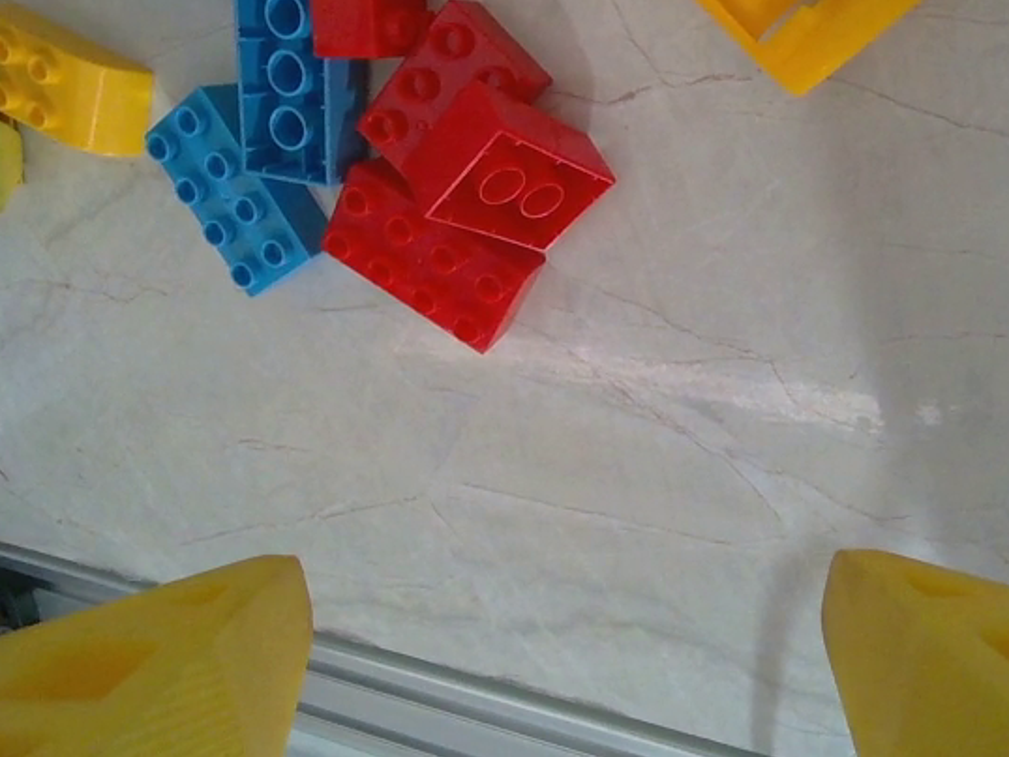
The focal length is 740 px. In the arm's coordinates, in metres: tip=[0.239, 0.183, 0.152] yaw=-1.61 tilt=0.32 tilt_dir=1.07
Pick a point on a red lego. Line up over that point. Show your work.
Red lego: pixel (467, 47)
Going straight down, the gripper lands at: (694, 288)
Error right in the image: about -0.062 m
Error up in the image: about 0.069 m
Image right, in the arm's axes = (cos(yaw), sin(yaw)) = (cos(-1.61), sin(-1.61)) = (-0.039, -0.999)
Image up, in the arm's axes = (-sin(yaw), cos(yaw)) = (0.999, -0.039)
Move = error right * image right + error up * image up = -0.062 * (-0.039, -0.999) + 0.069 * (0.999, -0.039) = (0.071, 0.059) m
Goal = tip + move = (0.239, 0.183) + (0.071, 0.059) = (0.310, 0.242) m
Length of the move = sqrt(0.071^2 + 0.059^2) = 0.092 m
Lined up to begin with (within 0.02 m)? 0.092 >= 0.02, so no
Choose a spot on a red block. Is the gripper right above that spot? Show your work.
Red block: pixel (467, 282)
Going straight down, the gripper lands at: (694, 288)
Error right in the image: about -0.065 m
Error up in the image: about 0.002 m
Image right, in the arm's axes = (cos(yaw), sin(yaw)) = (cos(-1.61), sin(-1.61)) = (-0.039, -0.999)
Image up, in the arm's axes = (-sin(yaw), cos(yaw)) = (0.999, -0.039)
Move = error right * image right + error up * image up = -0.065 * (-0.039, -0.999) + 0.002 * (0.999, -0.039) = (0.005, 0.065) m
Goal = tip + move = (0.239, 0.183) + (0.005, 0.065) = (0.244, 0.248) m
Length of the move = sqrt(0.005^2 + 0.065^2) = 0.065 m
Lined up (within 0.02 m)? 0.065 >= 0.02, so no
